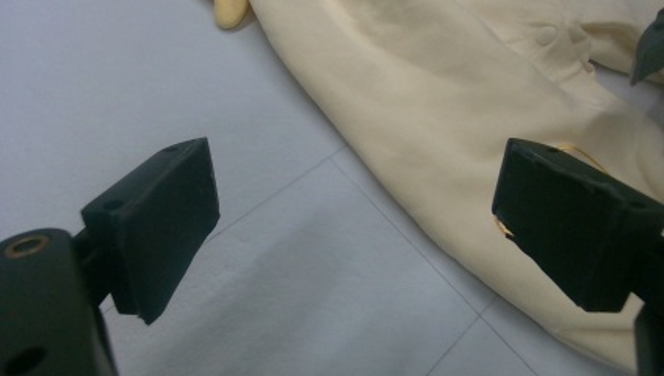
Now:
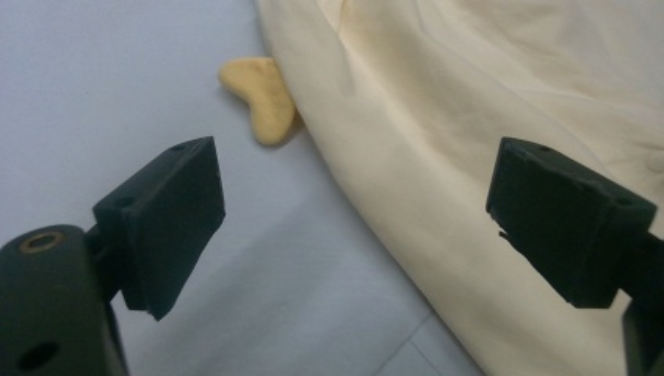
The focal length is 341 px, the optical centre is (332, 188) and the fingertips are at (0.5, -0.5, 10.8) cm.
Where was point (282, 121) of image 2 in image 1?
[237, 9]
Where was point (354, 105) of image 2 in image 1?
out of view
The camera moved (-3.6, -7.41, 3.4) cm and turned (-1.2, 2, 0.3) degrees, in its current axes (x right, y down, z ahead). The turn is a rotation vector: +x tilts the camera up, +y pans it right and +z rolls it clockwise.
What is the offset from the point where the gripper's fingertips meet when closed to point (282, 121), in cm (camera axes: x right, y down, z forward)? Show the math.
Same point in image 1: (237, 9)
Lens distortion: small
Corrected for the turn = (237, 9) rotated by (1.2, -2, -0.3) degrees = (222, -2)
Disparity in y = -2 - 121 = -123 px
Pixels from centre = -2 - 188 = -190 px
Depth = (focal length × move down - pixels from centre × move ahead) / disparity = (341 × (-7.41) - (-190) × 3.4) / (-123) = (-2526.81 - (-646)) / (-123) = -1880.81 / (-123) = 15.3 cm
Right of the camera = (x - centre x) × depth / focal length = (282 - 332) × 15.3 / 341 = -2.2 cm
Down from the camera = (y - centre y) × depth / focal length = (121 - 188) × 15.3 / 341 = -3.0 cm
From the fingertips = (right, down, depth) - fingertips = (-2.2, -3.0, 15.3) - (0.5, -0.5, 10.8) = (-2.7, -2.5, 4.5) cm
Between the fingers? no
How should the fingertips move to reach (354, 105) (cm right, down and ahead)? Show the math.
Same point in image 1: out of view, so can't triangulate
Depth by eye ≈ 15.1 cm
Right of the camera = (x - centre x) × depth / focal length = (354 - 332) × 15.1 / 341 = 1.0 cm
Down from the camera = (y - centre y) × depth / focal length = (105 - 188) × 15.1 / 341 = -3.7 cm
From the fingertips = (right, down, depth) - fingertips = (1.0, -3.7, 15.1) - (0.5, -0.5, 10.8) = (0.5, -3.2, 4.3) cm
Between the fingers? no
